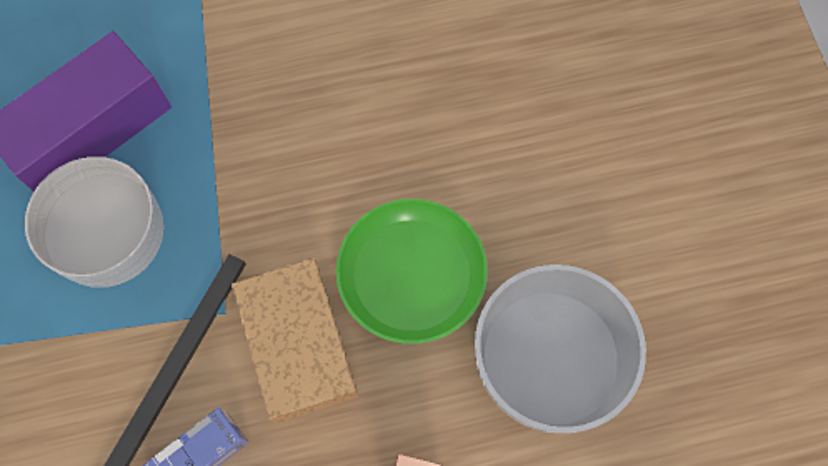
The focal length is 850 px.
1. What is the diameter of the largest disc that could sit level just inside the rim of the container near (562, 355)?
~86 mm
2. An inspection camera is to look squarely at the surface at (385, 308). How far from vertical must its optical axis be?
~0°
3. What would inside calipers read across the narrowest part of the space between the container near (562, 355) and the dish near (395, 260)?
~8 mm
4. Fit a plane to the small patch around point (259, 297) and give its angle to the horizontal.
~0°
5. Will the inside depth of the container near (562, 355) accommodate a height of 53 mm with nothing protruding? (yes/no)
no
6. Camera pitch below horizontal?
~71°
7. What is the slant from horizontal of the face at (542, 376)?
~0°
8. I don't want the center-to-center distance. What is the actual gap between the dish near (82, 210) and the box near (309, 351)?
~56 mm
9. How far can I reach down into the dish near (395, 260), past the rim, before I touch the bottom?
~11 mm
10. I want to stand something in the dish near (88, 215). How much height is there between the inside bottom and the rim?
~22 mm
